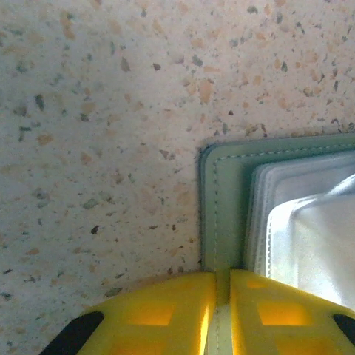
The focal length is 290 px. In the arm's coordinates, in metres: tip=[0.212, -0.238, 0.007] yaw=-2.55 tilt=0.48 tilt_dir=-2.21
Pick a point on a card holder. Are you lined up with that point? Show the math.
Card holder: at (224, 214)
Where the gripper would land: (216, 283)
Gap right in the image: about 0.001 m
Gap up in the image: about 0.025 m
Image right, in the arm's axes = (cos(yaw), sin(yaw)) = (cos(-2.55), sin(-2.55)) = (-0.830, -0.558)
Image up, in the arm's axes = (-sin(yaw), cos(yaw)) = (0.558, -0.830)
Move = gap right * image right + gap up * image up = 0.001 * (-0.830, -0.558) + 0.025 * (0.558, -0.830) = (0.013, -0.021) m
Goal = tip + move = (0.212, -0.238) + (0.013, -0.021) = (0.225, -0.259) m
Length of the move = sqrt(0.013^2 + (-0.021)^2) = 0.025 m
Lined up (within 0.02 m)? 0.025 >= 0.02, so no
